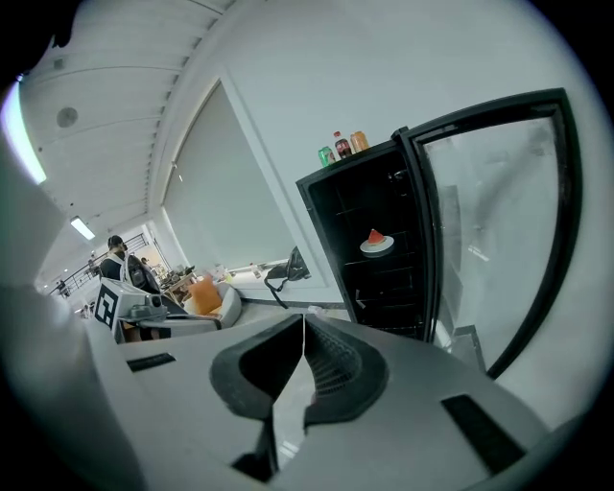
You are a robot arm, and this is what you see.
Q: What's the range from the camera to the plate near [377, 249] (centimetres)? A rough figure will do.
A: ~61 cm.
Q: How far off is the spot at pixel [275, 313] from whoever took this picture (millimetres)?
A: ~1657 mm.
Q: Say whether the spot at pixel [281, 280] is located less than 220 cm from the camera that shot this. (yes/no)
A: Yes.
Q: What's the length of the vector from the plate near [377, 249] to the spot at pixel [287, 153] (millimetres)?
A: ~772 mm.
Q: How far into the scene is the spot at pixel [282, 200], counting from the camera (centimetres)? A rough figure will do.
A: ~101 cm.
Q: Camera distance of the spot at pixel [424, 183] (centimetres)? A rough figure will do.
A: ~30 cm.
